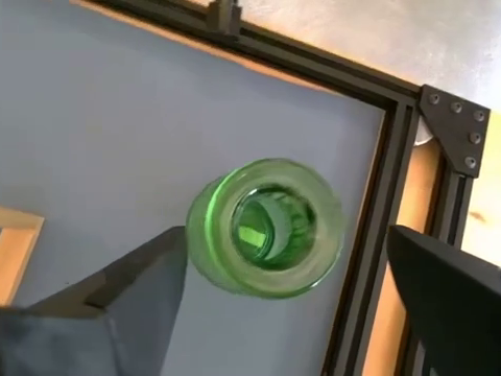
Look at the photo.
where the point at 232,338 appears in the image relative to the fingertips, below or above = Below
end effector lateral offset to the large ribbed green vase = 0.2 in left
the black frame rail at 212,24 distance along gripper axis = 7.0 in
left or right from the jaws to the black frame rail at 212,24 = Left
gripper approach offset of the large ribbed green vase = 1.3 in
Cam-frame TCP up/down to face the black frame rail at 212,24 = Up
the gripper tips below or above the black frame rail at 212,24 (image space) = Below
